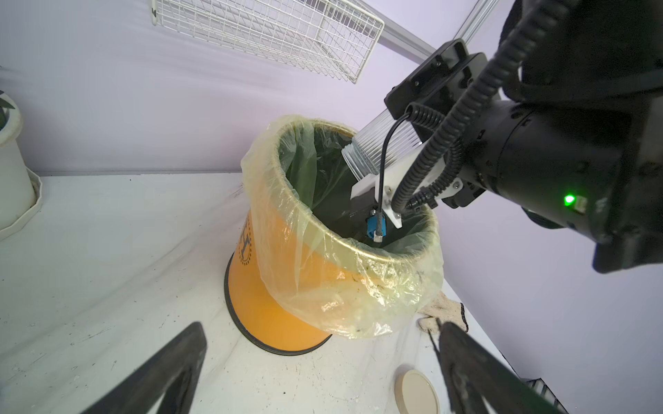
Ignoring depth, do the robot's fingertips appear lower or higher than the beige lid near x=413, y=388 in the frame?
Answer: In the frame, the robot's fingertips appear higher than the beige lid near x=413, y=388.
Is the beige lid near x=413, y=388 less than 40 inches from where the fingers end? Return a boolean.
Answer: true
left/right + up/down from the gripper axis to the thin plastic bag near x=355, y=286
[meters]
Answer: Aligning the claw with the thin plastic bag near x=355, y=286 in the tool frame takes 0.026 meters to the right and 0.065 meters down.
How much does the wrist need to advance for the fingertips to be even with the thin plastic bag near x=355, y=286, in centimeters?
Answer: 8.9 centimeters forward.
